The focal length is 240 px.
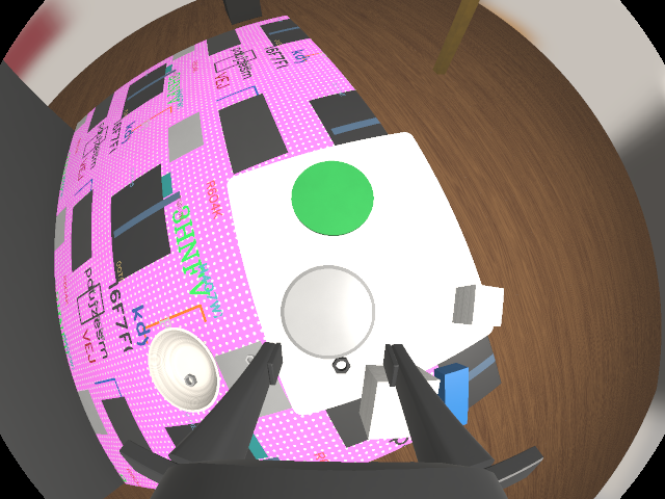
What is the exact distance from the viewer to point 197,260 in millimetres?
240

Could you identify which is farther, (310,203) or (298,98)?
(298,98)

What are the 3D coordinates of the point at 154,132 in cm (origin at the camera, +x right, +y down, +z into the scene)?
(-29.7, -19.5, 28.2)

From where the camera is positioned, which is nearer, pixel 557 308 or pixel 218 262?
pixel 218 262

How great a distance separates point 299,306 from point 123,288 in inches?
9.98

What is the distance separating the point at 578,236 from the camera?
0.96 meters

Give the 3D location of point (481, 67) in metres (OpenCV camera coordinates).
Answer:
(1.244, -1.522, 1.277)

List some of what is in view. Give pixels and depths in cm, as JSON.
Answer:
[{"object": "can", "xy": [327, 312], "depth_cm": 19.9}, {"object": "cube", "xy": [384, 404], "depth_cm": 16.2}, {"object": "bowl", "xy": [180, 363], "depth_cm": 20.9}, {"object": "block", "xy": [478, 306], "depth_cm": 19.9}, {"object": "nut", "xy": [344, 369], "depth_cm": 21.5}, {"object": "coaster", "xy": [331, 198], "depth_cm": 25.7}]

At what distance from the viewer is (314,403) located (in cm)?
21.1

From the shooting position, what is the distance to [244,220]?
25.2cm

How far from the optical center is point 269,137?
279 mm

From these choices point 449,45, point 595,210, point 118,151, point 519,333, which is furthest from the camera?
point 595,210

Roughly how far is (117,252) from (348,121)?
373mm

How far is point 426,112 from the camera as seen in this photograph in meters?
1.07

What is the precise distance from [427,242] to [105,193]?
1.612 feet

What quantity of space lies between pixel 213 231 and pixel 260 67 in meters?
0.31

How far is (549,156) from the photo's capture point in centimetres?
109.3

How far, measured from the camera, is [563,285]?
887 millimetres
